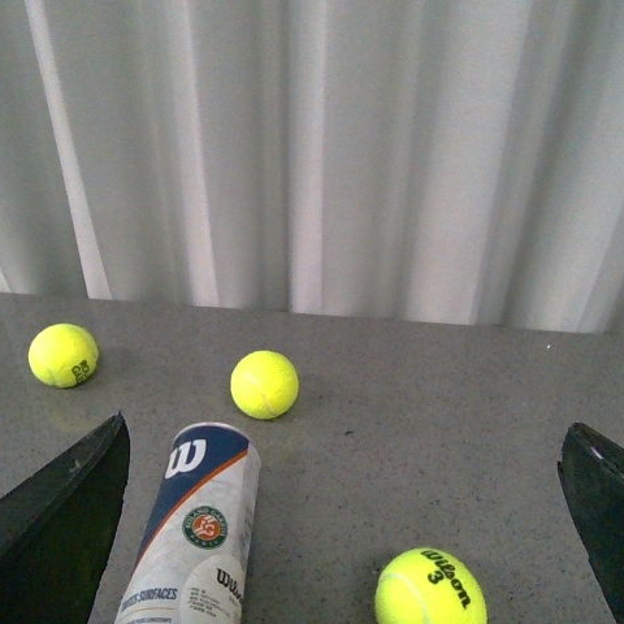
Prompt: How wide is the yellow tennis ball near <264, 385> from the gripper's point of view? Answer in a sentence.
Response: I'd put it at 68 mm.

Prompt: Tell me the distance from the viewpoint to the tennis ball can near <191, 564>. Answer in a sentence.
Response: I'd estimate 320 mm.

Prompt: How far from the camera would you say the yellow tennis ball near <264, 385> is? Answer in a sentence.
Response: The camera is 506 mm from the yellow tennis ball near <264, 385>.

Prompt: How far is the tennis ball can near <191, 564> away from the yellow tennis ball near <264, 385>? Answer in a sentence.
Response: I get 208 mm.

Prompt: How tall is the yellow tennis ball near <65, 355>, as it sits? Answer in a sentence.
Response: I'd say 61 mm.

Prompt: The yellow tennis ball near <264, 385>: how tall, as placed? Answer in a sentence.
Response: It's 63 mm tall.

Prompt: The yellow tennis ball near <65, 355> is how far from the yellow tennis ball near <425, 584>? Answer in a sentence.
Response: The distance is about 422 mm.

